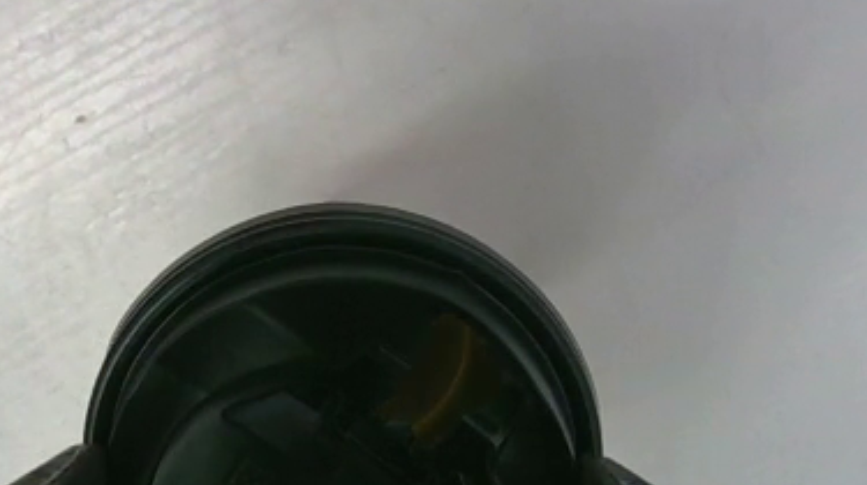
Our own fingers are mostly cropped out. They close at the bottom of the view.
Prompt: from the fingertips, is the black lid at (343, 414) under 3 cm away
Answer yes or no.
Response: yes

